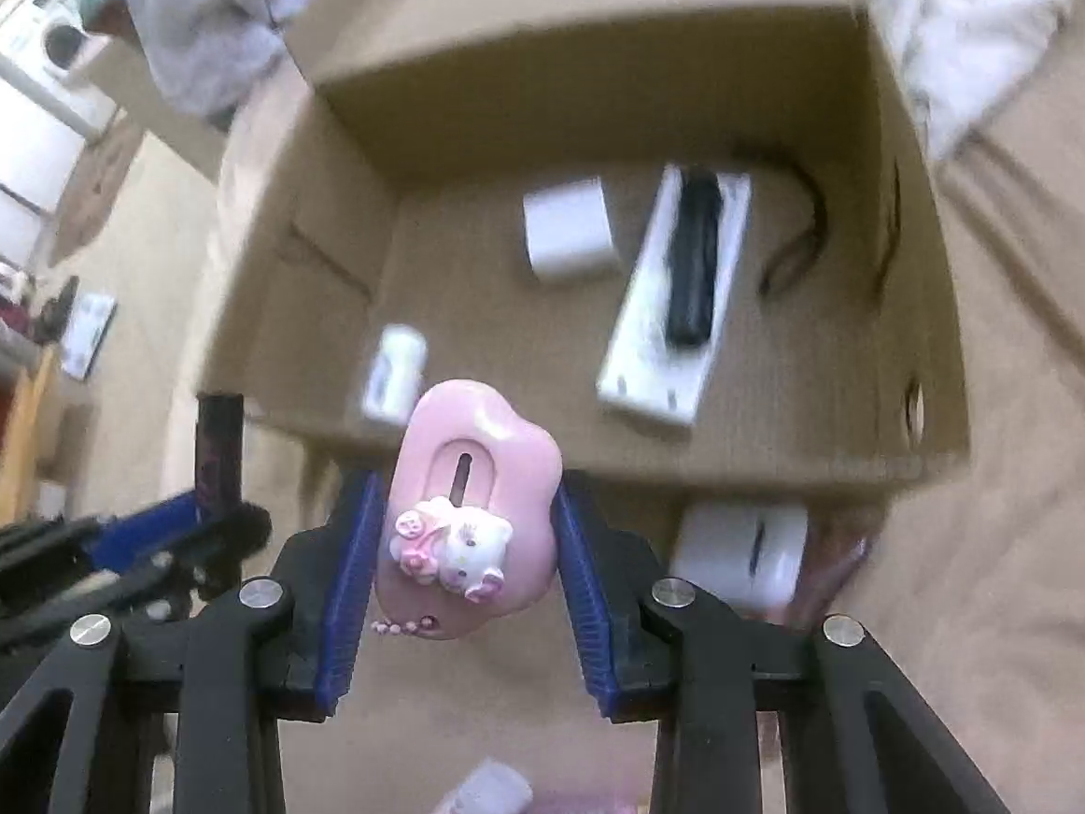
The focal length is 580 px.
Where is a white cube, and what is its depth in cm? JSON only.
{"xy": [567, 235], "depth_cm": 27.2}
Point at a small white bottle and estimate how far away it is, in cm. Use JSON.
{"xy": [395, 369], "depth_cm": 28.8}
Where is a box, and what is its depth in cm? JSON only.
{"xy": [931, 347], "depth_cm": 14.2}
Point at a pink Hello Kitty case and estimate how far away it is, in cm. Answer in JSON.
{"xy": [473, 495], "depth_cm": 12.2}
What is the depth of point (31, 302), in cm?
188.6
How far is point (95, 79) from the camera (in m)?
0.762
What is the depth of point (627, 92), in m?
0.250
